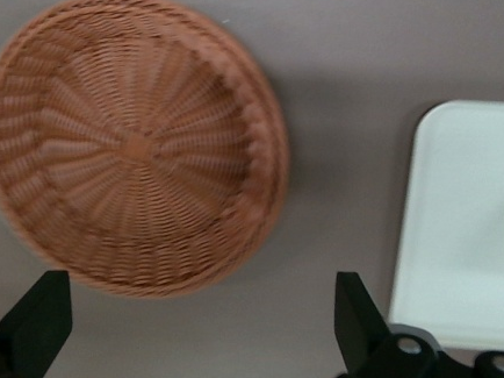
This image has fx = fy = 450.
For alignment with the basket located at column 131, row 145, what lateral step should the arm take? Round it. Taken left-right from the claw, the basket located at column 131, row 145 is located 10 cm to the left.
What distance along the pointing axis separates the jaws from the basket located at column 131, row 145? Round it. To be level with the basket located at column 131, row 145, the gripper must still advance 29 cm.
